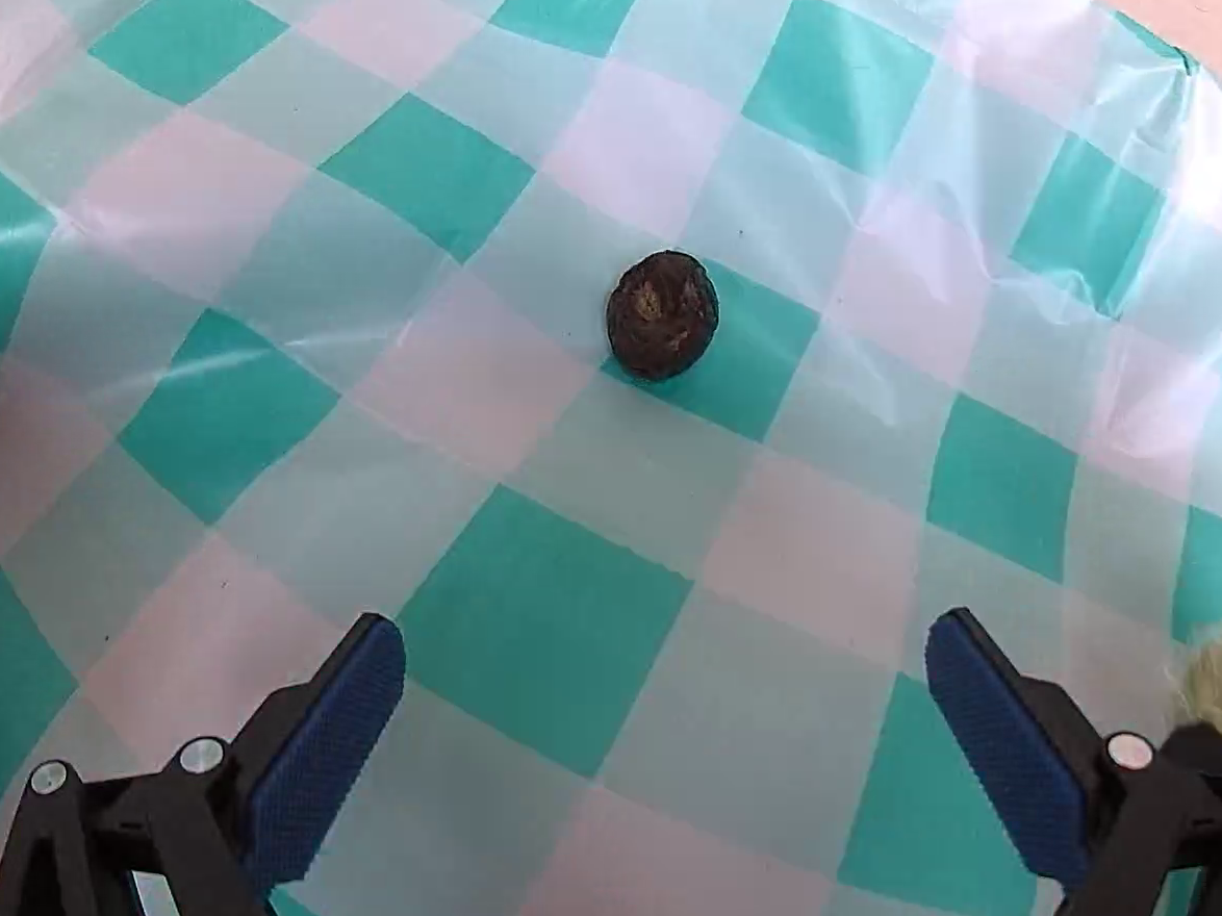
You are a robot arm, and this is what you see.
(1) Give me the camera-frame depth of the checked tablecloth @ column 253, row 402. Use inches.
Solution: 6.3 inches
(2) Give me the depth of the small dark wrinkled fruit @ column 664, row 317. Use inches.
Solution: 7.6 inches
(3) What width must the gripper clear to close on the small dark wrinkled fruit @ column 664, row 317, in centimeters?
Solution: 3.8 centimeters
